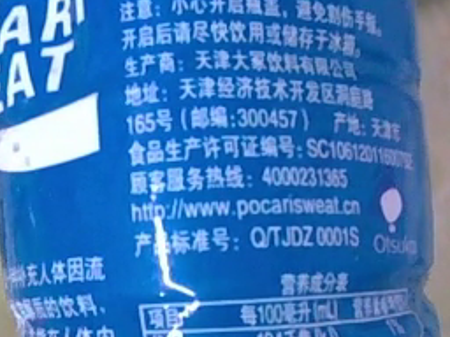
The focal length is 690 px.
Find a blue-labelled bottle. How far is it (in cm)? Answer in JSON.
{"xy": [211, 160], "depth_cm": 6.6}
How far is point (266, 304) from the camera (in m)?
0.067
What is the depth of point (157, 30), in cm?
6.7
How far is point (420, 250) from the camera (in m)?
0.079
